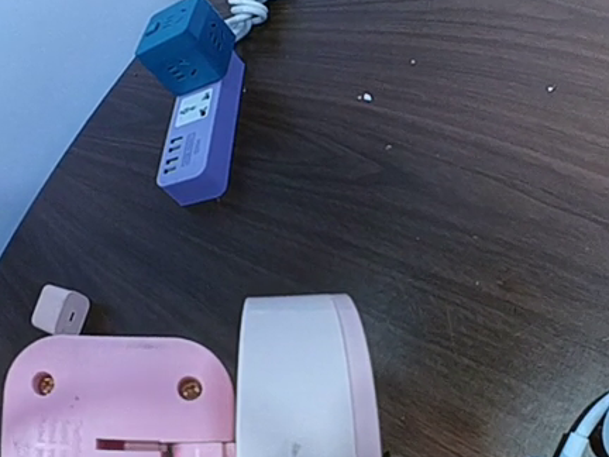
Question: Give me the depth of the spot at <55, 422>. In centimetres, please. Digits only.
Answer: 9.6

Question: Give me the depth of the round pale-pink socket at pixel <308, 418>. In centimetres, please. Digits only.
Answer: 8.6

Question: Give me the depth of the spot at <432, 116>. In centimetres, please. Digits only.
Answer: 32.4

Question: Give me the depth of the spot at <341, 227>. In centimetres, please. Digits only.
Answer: 31.3

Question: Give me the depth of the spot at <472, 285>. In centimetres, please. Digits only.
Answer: 25.8

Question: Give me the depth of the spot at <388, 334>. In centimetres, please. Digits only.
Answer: 26.6

